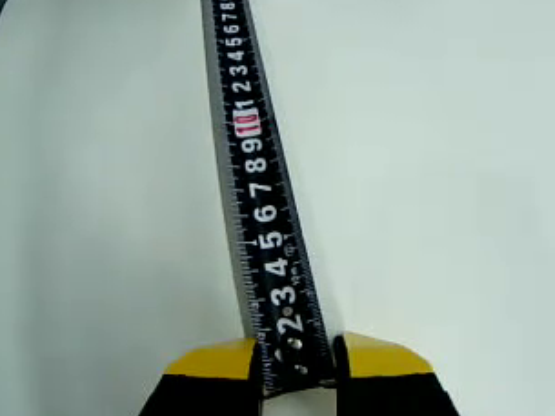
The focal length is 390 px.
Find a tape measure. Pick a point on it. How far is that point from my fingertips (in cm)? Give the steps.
Where the fingertips would meet: pixel (299, 335), depth ~ 12.5 cm
Tape measure: pixel (270, 262), depth ~ 13.1 cm
Forward = object depth - fingertip depth = 13.1 - 12.5 = 0.6 cm
Right of the fingertips ~ -1.0 cm
Down from the fingertips ~ -2.6 cm
Total distance = sqrt(forward**2 + right**2 + down**2) = sqrt(0.6**2 + (-1.0)**2 + (-2.6)**2) = 2.8 cm
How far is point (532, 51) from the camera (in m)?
0.187
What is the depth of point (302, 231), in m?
0.145
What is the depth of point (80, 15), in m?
0.221
